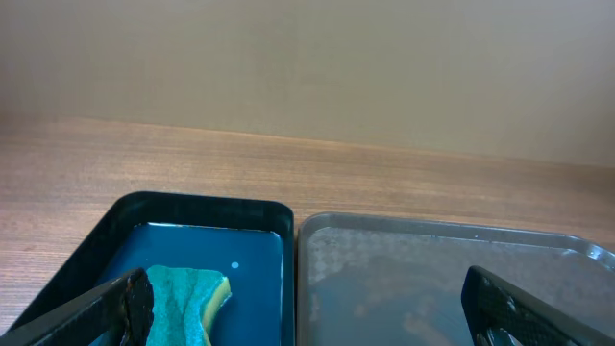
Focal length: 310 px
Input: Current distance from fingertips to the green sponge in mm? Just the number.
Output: 192
